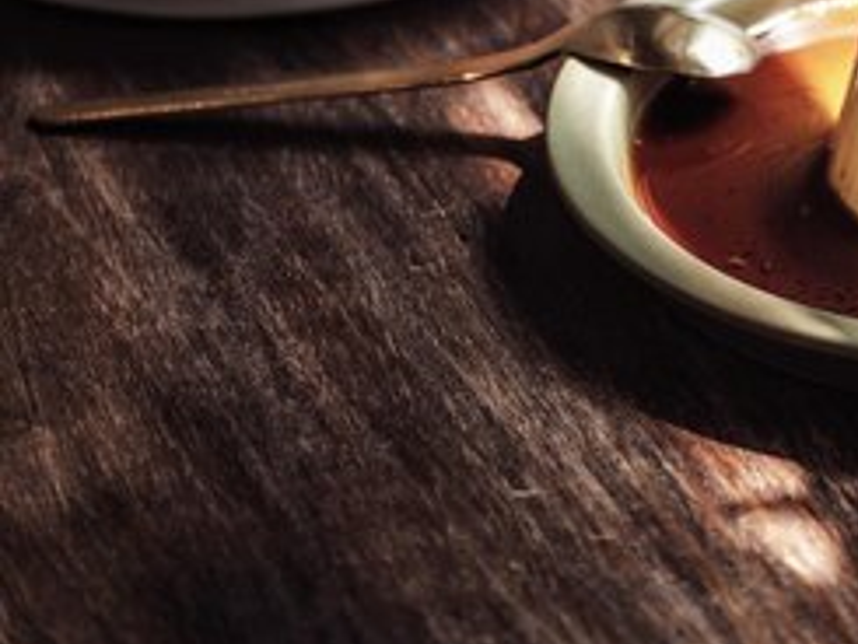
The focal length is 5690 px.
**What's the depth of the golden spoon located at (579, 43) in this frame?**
about 105.1 centimeters

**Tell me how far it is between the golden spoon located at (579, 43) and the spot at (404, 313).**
about 6.7 centimeters

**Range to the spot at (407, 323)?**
about 100.9 centimeters

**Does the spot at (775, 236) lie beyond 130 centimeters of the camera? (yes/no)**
no

